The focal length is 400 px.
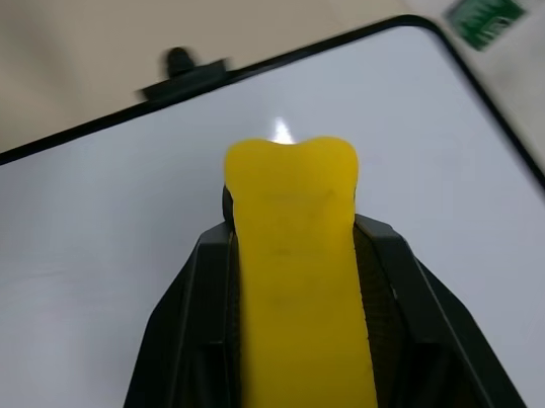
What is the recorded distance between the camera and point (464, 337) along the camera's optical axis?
6.5 cm

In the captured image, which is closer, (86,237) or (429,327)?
(429,327)

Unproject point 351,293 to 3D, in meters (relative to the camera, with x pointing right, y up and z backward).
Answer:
(0.016, -0.018, -0.084)

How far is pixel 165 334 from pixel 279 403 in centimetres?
2.6

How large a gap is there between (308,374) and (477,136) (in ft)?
0.302

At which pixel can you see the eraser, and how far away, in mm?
[299, 290], 82 mm

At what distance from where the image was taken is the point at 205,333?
0.062 m

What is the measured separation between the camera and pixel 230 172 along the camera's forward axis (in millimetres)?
95

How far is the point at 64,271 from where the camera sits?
118 millimetres

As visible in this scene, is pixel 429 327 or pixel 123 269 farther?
pixel 123 269

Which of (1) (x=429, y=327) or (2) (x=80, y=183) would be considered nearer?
(1) (x=429, y=327)

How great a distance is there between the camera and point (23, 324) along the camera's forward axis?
11.3cm

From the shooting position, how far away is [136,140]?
13.1cm

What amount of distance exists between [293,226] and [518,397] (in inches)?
1.92

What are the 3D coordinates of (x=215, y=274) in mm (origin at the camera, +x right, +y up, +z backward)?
(-11, -13, -74)

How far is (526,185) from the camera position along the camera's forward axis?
12.1cm

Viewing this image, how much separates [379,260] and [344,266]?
0.010m

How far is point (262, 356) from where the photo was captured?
3.01 inches
